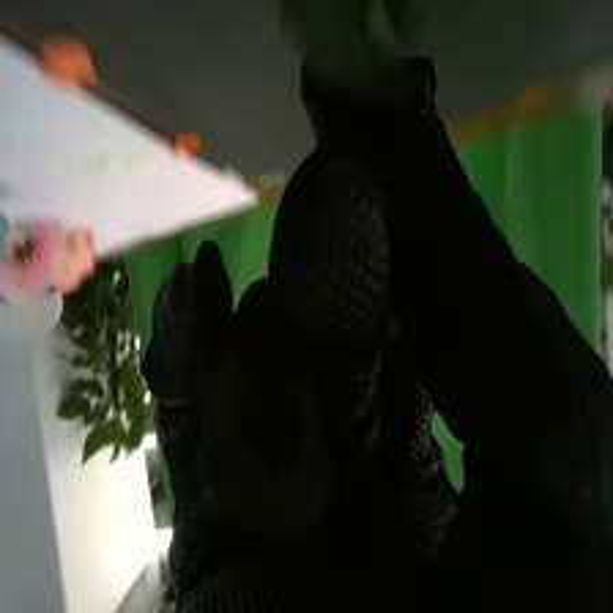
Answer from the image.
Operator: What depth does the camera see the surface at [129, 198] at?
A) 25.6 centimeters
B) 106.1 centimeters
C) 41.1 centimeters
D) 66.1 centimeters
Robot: A) 25.6 centimeters
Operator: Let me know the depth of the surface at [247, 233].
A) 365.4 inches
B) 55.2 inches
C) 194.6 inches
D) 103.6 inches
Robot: B) 55.2 inches
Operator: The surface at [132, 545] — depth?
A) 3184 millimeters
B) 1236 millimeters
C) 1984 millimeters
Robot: A) 3184 millimeters
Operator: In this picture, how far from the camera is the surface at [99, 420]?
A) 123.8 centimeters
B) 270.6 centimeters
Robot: B) 270.6 centimeters
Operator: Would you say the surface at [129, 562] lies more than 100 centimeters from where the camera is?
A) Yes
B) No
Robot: A) Yes
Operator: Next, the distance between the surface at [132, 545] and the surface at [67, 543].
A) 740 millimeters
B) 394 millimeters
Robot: A) 740 millimeters
